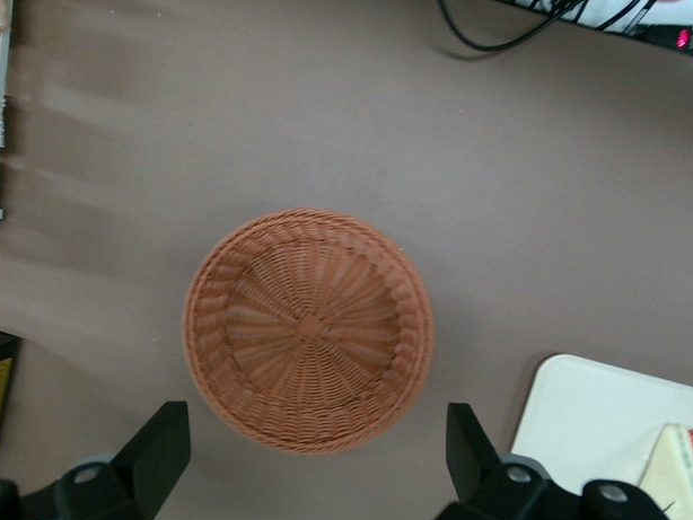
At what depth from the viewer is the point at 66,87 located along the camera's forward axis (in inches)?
21.77

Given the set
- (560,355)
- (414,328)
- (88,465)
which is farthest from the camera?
(560,355)

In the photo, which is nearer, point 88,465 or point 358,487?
point 88,465

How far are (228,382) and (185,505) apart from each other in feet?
0.678

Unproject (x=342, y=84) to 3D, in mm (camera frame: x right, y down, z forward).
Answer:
(-5, -215, 537)

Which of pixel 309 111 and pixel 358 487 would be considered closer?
pixel 309 111

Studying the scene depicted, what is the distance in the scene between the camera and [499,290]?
549 mm

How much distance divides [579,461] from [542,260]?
273 millimetres

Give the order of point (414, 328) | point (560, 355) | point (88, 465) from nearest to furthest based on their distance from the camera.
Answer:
point (88, 465) → point (414, 328) → point (560, 355)

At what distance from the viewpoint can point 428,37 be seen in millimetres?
527

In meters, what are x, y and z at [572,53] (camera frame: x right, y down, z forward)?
(0.271, -0.247, 0.520)

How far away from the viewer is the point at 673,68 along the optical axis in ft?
1.693

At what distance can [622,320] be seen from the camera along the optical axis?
1.788 ft

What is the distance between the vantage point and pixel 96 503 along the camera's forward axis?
0.094m

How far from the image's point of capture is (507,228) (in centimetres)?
54.2

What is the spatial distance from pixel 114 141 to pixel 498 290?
520 millimetres

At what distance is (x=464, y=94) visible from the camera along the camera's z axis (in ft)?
1.741

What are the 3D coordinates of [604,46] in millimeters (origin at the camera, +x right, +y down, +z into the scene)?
(308, -254, 518)

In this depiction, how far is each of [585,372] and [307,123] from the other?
472mm

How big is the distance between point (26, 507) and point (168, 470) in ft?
0.126

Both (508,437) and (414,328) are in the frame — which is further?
(508,437)

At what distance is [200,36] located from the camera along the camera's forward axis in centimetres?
54.0

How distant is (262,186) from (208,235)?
9.3 cm
